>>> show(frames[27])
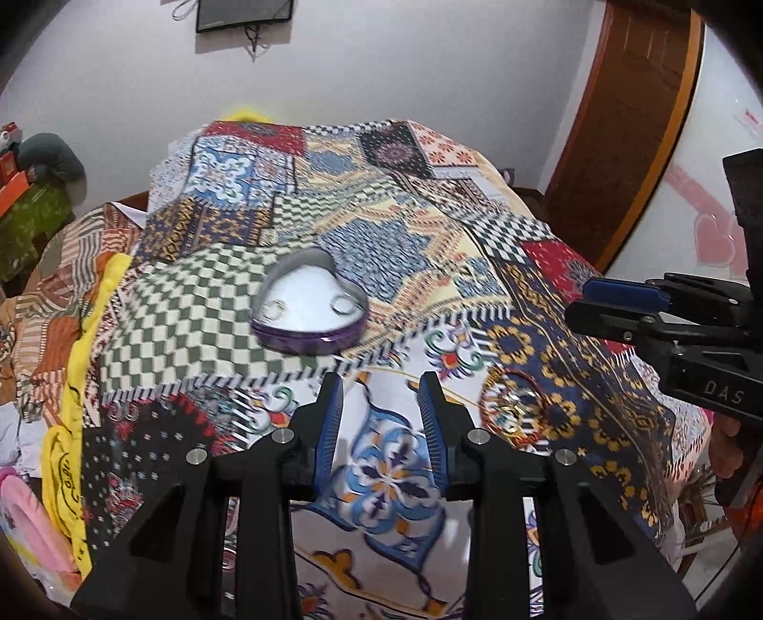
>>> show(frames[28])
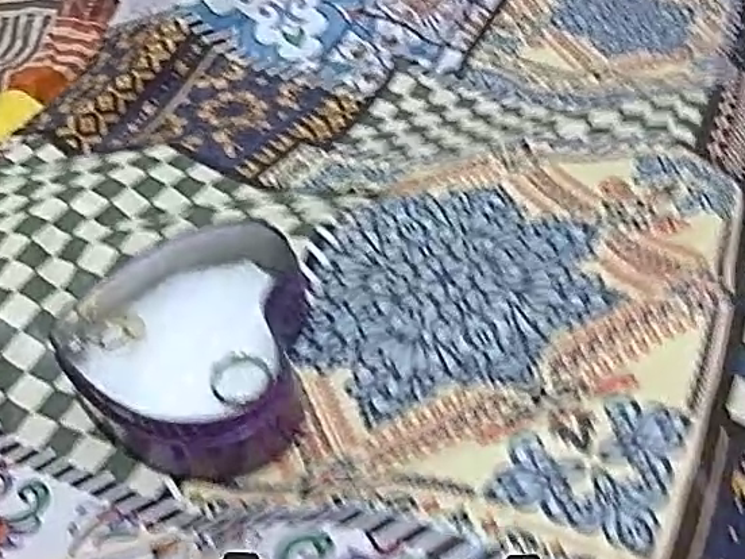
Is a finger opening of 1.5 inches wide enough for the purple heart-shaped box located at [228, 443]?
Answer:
no
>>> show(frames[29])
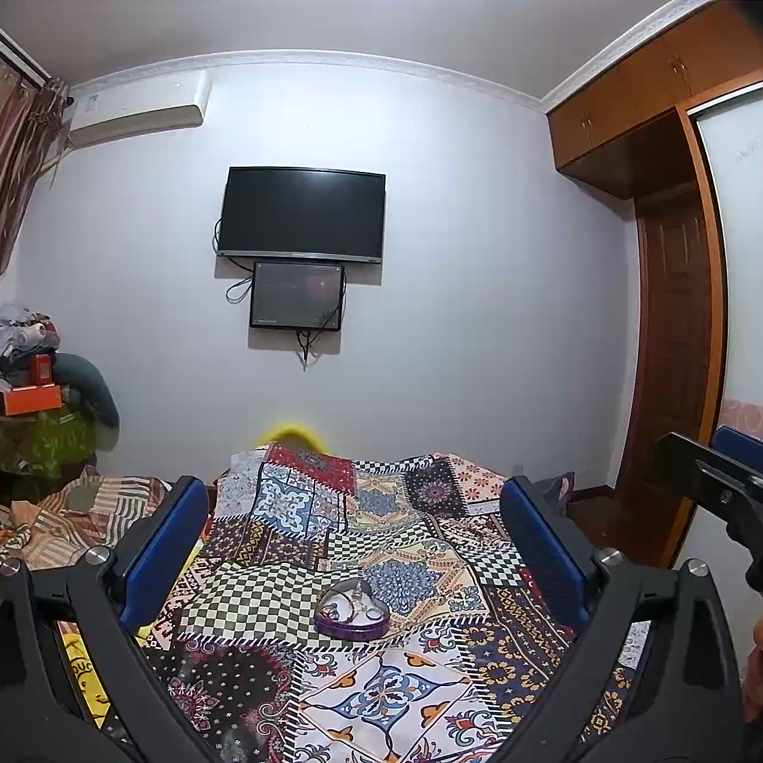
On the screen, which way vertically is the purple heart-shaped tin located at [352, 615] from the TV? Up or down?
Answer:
down
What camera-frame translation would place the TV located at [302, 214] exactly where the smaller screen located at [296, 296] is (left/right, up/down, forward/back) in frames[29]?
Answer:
0.8 inches left, 14.3 inches down, 1.9 inches forward
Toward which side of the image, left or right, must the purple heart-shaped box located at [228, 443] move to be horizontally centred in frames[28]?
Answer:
right
